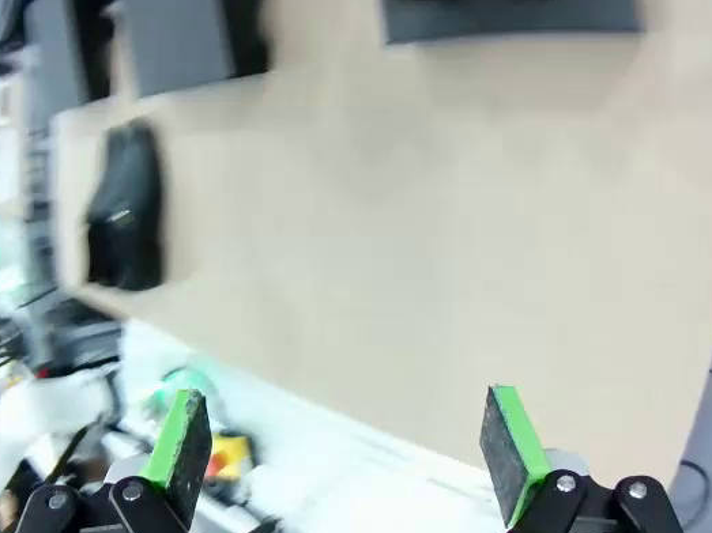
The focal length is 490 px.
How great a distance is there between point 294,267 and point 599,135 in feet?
1.18

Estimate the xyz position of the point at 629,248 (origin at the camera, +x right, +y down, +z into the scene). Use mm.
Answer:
(222, -15, 357)

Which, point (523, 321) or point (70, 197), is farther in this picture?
point (70, 197)

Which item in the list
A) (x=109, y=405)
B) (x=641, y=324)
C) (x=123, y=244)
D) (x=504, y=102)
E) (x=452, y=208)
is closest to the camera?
(x=641, y=324)

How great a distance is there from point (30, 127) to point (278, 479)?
1.64 metres

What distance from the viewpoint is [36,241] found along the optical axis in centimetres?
166.8

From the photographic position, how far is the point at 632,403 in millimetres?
364

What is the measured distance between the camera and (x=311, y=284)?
560 mm

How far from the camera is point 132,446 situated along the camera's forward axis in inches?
43.75

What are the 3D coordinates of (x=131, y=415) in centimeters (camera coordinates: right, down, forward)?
(-48.4, 32.5, 95.8)

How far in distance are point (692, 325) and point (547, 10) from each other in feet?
0.88

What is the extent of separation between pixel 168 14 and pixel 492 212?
452 millimetres

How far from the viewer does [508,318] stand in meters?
0.43

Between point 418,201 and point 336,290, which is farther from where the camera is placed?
point 336,290

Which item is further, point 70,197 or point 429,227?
point 70,197

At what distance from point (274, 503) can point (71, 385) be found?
479 millimetres

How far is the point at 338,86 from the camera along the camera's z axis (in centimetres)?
50.1

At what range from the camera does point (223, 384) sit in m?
0.91

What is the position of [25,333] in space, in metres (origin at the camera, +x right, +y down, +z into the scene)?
(-1.372, 0.282, 1.714)

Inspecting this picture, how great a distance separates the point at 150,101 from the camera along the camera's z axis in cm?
71.2

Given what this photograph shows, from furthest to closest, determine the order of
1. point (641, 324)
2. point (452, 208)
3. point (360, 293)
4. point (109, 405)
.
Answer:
point (109, 405), point (360, 293), point (452, 208), point (641, 324)

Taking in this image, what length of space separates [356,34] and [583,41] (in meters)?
0.23

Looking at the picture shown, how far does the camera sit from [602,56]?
34.6 cm
